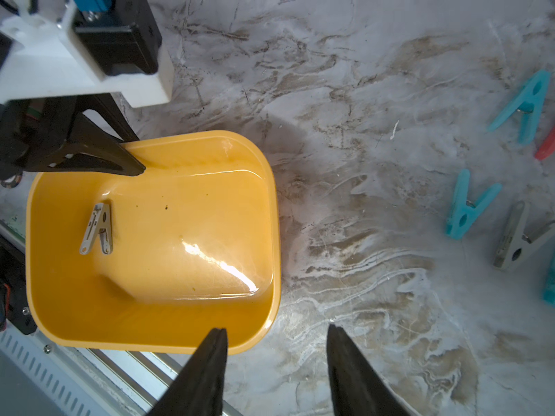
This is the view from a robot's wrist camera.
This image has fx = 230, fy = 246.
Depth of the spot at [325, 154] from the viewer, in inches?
9.2 in.

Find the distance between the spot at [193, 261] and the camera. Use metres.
0.252 m.

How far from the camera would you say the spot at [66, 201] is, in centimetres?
23.9 cm.

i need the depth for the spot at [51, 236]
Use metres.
0.230 m.

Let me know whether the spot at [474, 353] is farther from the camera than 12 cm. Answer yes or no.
Yes.

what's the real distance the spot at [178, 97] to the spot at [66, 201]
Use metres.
0.155 m.

